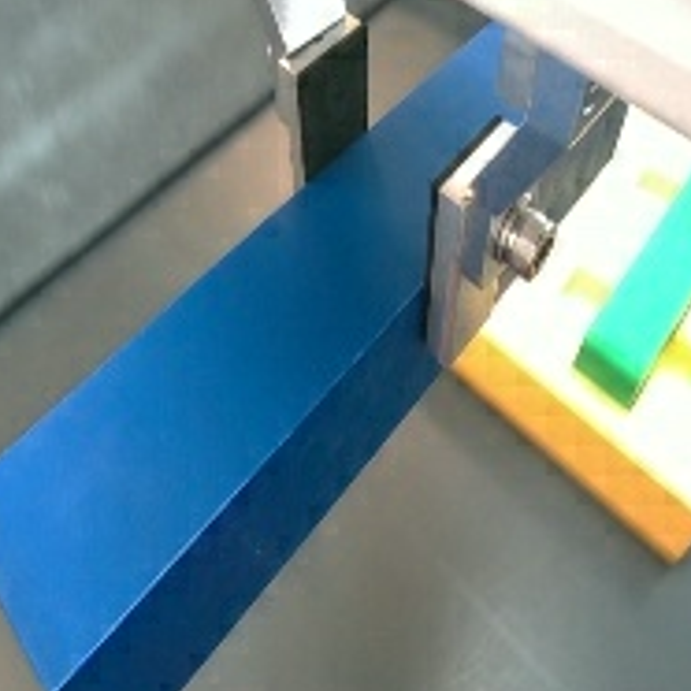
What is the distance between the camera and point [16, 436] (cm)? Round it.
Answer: Roughly 42 centimetres.
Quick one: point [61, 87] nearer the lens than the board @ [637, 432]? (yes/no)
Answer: No.
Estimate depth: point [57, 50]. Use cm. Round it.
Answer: Roughly 49 centimetres.
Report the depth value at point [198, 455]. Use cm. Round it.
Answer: Roughly 11 centimetres.
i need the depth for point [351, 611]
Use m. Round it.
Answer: Roughly 0.34 metres.
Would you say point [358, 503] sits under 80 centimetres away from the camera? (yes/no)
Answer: Yes.
